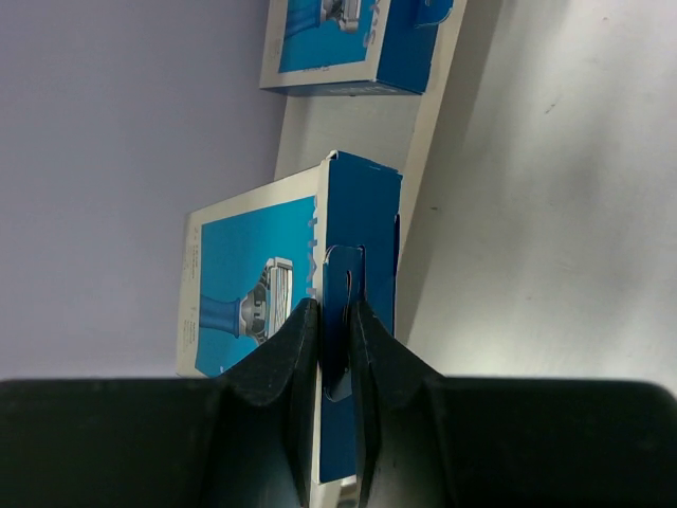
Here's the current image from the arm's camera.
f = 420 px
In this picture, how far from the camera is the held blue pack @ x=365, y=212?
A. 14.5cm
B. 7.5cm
A
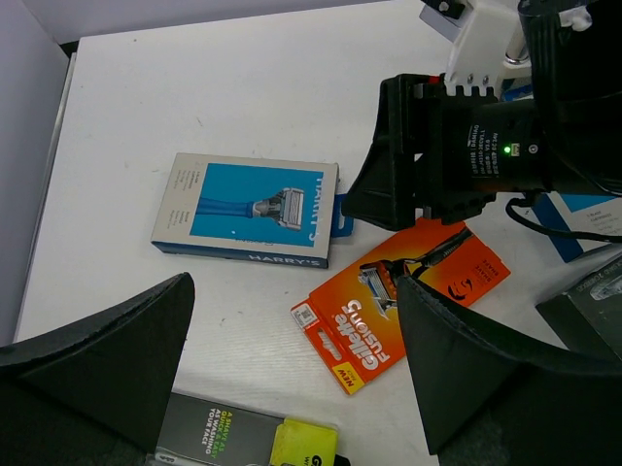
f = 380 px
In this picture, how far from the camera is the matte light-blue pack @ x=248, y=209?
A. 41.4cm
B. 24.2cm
A
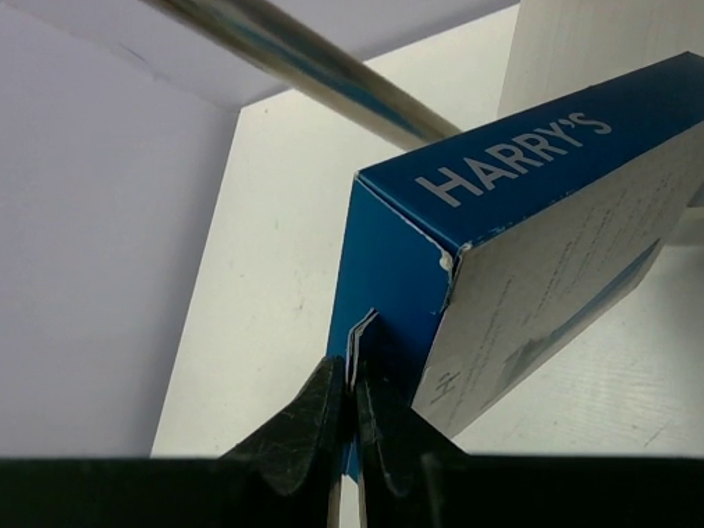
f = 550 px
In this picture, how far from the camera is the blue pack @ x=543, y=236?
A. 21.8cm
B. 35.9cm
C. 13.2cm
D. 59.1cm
C
